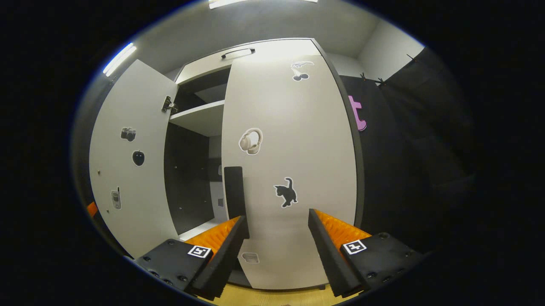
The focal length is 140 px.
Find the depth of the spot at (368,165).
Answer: 0.660 meters.
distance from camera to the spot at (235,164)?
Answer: 0.234 meters.
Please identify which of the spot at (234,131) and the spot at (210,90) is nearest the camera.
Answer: The spot at (234,131).
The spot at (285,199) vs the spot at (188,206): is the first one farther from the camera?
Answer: No.
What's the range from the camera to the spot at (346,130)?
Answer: 0.221 meters.
